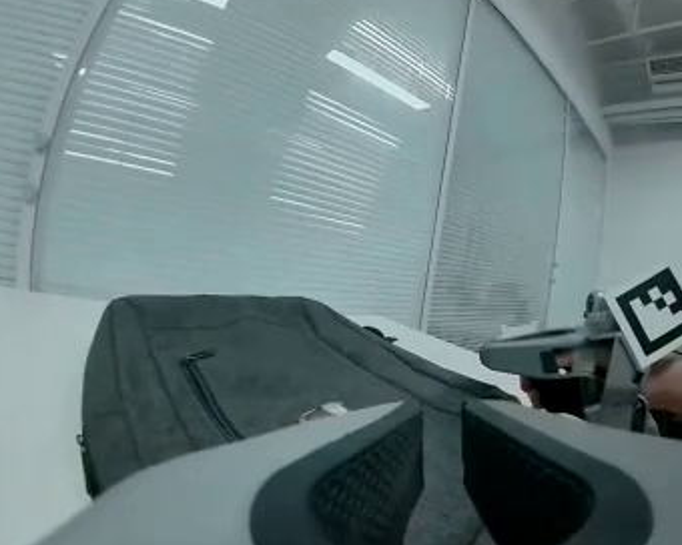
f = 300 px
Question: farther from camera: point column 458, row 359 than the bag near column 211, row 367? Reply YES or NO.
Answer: YES.

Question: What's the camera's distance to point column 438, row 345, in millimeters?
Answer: 667

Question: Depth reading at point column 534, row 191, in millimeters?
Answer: 1345

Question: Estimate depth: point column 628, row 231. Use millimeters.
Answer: 1884

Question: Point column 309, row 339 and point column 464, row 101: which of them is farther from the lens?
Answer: point column 464, row 101

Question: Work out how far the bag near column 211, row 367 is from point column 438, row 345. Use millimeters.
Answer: 505

